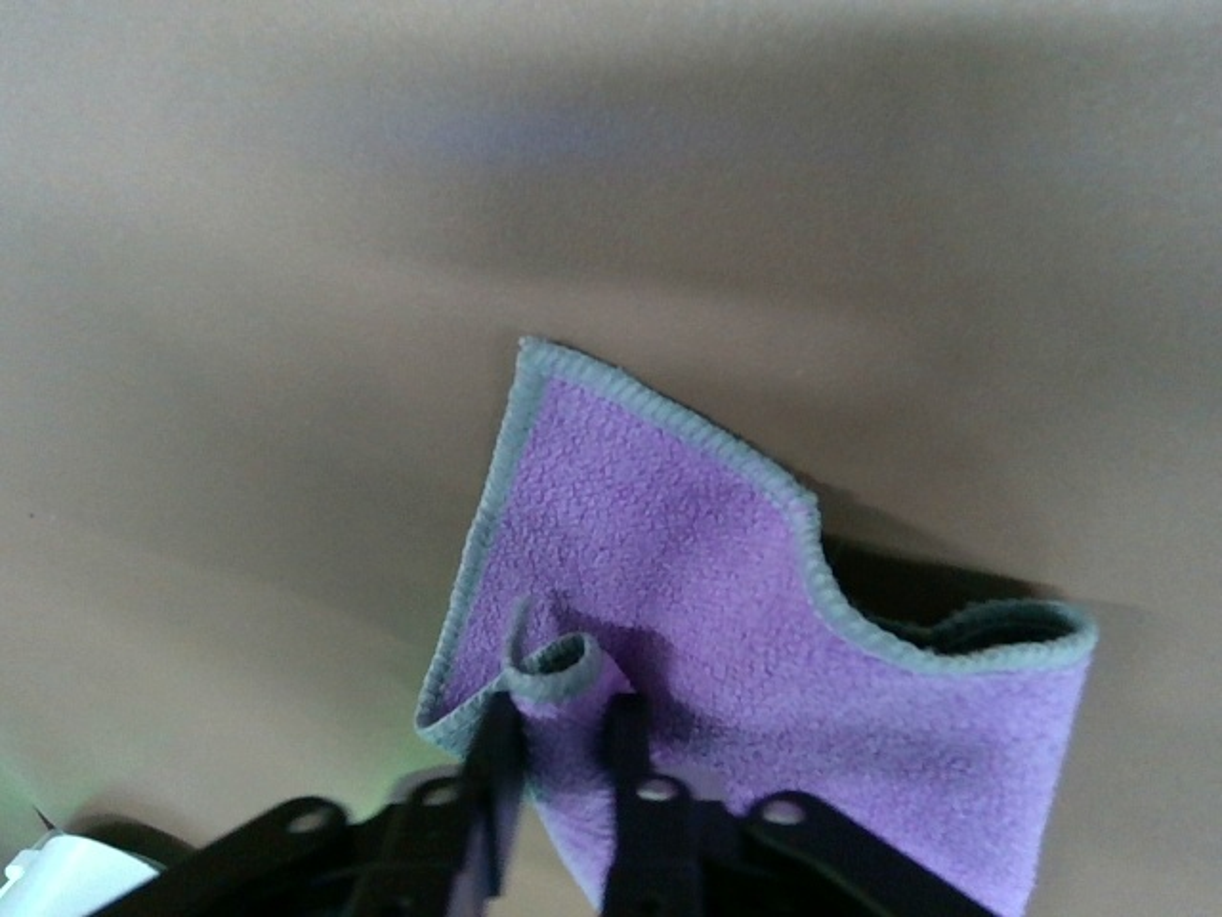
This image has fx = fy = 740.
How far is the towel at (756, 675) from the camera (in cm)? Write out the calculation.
Real size ≈ 12.7 cm
Opposite edges: (455, 588), (1060, 764)
Size in the image = √((1060 − 455)² + (764 − 588)²) = 630 px
Distance from the camera = focal length × real size ÷ size in the image = 740 × 12.7 ÷ 630 = 14.9 cm
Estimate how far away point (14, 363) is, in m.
0.196
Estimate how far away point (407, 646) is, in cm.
19.9
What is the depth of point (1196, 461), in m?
0.109
